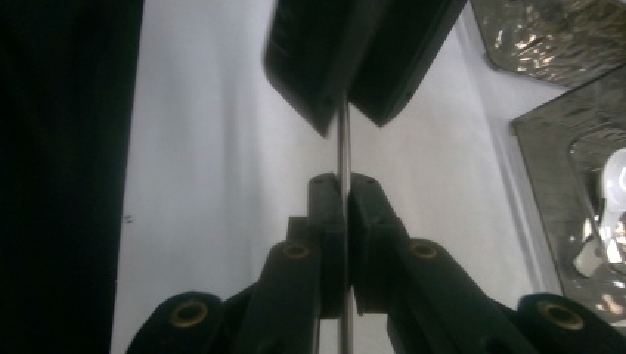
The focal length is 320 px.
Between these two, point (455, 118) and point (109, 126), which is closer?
point (109, 126)

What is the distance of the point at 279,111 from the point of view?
0.518ft

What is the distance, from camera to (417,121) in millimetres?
198

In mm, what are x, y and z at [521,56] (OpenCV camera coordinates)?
(158, -91, 240)

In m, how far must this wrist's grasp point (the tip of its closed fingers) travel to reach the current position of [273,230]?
0.04

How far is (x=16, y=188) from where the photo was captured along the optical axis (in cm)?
11.2

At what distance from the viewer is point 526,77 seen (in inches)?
10.75

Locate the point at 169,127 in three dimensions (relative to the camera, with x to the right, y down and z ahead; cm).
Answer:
(-5.9, -2.1, 13.3)

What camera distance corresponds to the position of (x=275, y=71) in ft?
0.24

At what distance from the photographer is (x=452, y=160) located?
0.20 m

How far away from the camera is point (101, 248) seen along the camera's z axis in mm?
111

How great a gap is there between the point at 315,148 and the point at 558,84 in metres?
0.26

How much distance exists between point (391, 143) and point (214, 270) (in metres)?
0.12

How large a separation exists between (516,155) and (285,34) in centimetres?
22.5

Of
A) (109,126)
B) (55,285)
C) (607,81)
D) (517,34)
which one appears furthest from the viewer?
(517,34)

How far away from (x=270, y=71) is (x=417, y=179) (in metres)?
0.13

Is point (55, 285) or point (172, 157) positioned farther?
point (172, 157)

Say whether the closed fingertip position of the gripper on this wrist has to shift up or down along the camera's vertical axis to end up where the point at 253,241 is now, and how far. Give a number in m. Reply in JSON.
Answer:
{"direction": "down", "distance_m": 0.020}

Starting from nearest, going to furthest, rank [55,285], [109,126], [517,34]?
[55,285] < [109,126] < [517,34]

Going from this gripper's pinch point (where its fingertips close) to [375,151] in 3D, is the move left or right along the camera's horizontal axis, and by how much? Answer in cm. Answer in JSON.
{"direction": "right", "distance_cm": 2.6}

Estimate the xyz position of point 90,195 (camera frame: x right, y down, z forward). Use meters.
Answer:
(-0.080, 0.007, 0.115)

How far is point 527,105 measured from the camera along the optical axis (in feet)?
0.85

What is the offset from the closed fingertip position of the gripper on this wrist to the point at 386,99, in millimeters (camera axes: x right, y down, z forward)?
(12, -29, -21)

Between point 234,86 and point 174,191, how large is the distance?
58 millimetres

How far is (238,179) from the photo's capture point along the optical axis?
13.8 cm

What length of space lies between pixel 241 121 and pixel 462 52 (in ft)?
0.62
